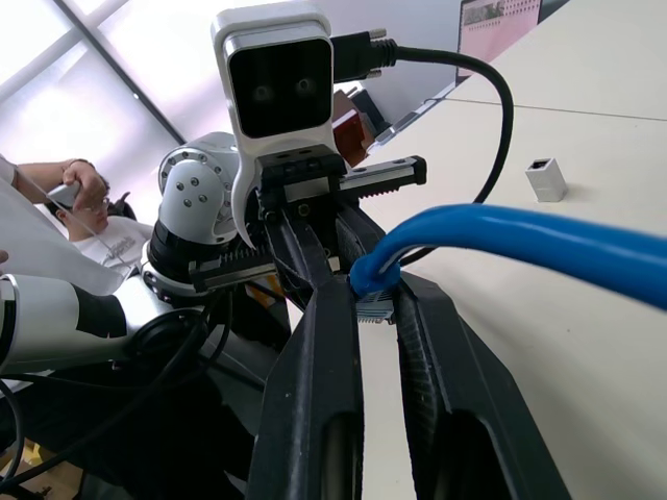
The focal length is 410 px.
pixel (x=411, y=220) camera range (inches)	2.6
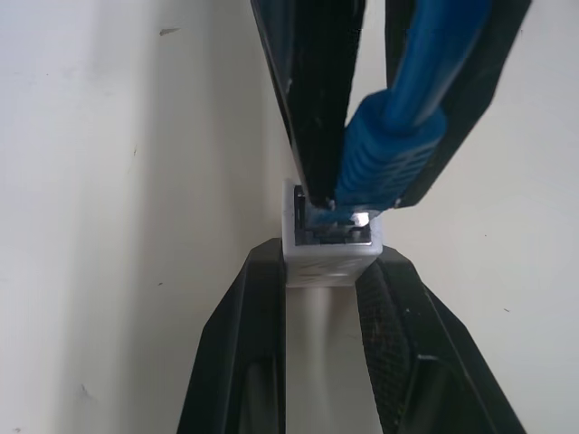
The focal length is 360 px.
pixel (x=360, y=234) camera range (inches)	3.0
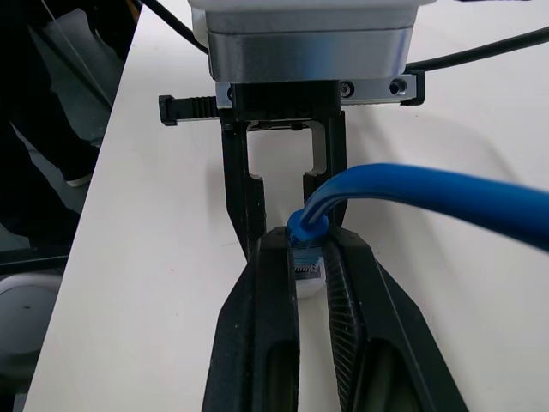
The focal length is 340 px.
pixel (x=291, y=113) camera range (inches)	4.6
